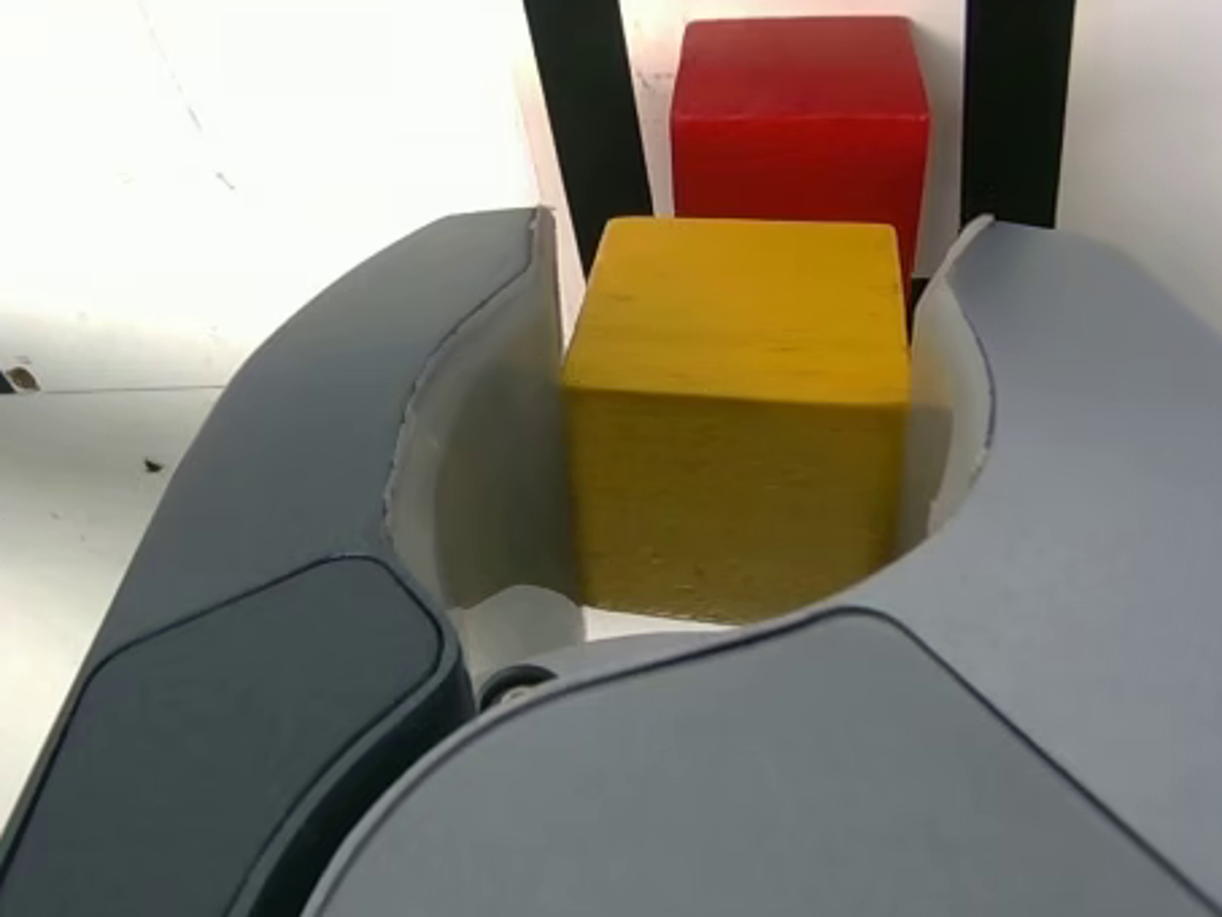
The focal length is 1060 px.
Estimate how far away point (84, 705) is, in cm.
6.8
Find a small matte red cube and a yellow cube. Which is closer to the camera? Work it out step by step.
Small matte red cube: at (797, 120), depth ≈ 16.2 cm
Yellow cube: at (737, 357), depth ≈ 11.6 cm
Depths: 11.6 < 16.2
Answer: yellow cube
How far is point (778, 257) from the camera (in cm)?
13.0
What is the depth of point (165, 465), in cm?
30.2
